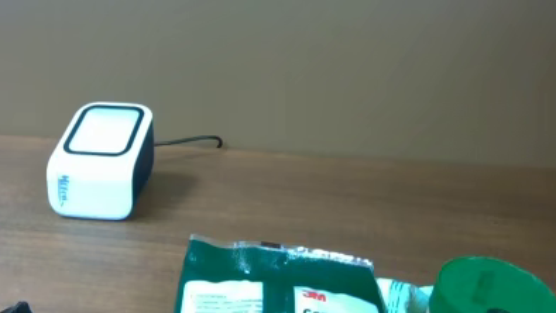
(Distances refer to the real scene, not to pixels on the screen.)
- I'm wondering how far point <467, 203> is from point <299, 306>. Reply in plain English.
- The distance is about 0.318m.
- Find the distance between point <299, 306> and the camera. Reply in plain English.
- Close to 0.281m.
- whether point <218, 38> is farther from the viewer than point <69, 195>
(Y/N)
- Y
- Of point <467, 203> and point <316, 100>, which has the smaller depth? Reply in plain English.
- I'd say point <467, 203>.
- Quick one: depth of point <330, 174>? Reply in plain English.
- The depth is 0.578m.
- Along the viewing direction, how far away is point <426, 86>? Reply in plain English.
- Approximately 0.590m.
